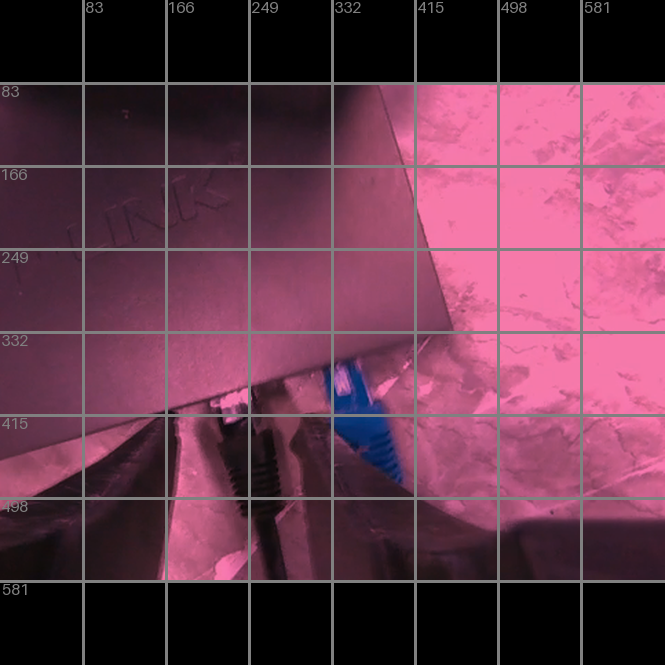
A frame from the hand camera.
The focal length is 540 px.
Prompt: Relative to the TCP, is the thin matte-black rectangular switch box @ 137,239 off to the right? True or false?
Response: false

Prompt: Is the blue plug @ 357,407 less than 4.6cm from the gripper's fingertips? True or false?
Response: true

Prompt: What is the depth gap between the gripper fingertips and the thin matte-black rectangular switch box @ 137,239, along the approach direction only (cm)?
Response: about 3.0cm

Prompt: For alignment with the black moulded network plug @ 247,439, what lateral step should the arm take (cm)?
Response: right by 0.3cm

